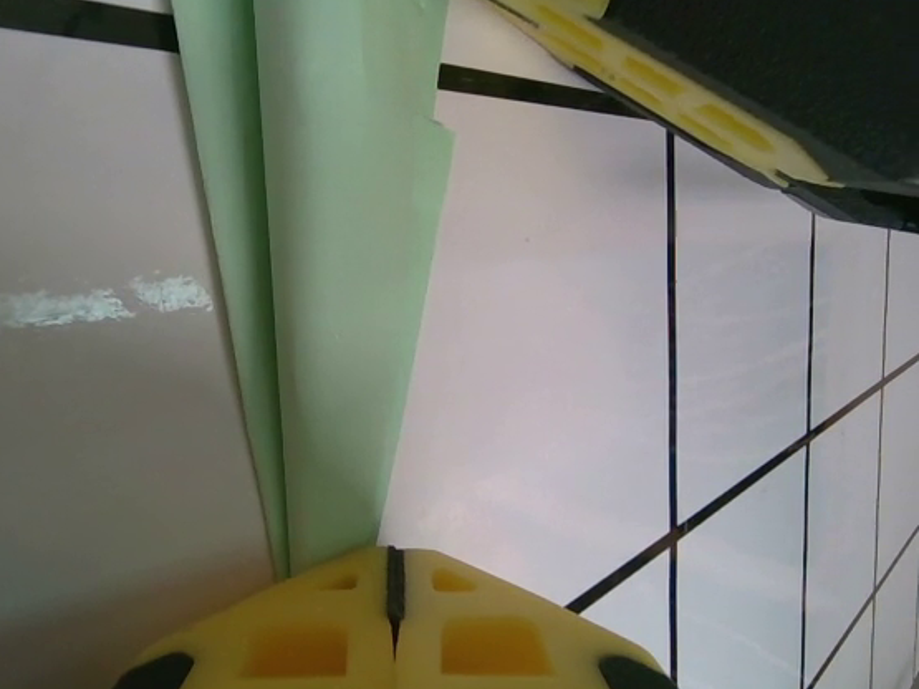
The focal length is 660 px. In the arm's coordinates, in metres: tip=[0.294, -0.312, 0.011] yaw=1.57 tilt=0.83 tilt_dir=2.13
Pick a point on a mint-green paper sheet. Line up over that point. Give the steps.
Mint-green paper sheet: at (340, 28)
Going straight down, the gripper lands at: (376, 572)
Error right in the image ≈ -0.012 m
Error up in the image ≈ 0.073 m
Image right, in the arm's axes = (cos(yaw), sin(yaw)) = (cos(1.57), sin(1.57)) = (0.001, 1.000)
Image up, in the arm's axes = (-sin(yaw), cos(yaw)) = (-1.000, 0.001)
Move = error right · image right + error up · image up = -0.012 · (0.001, 1.000) + 0.073 · (-1.000, 0.001) = (-0.073, -0.012) m
Target = tip + move = (0.294, -0.312) + (-0.073, -0.012) = (0.221, -0.324) m
Length of the move = √((-0.073)² + (-0.012)²) = 0.074 m
Lined up to begin with (within 0.02 m)? 0.074 ≥ 0.02, so no
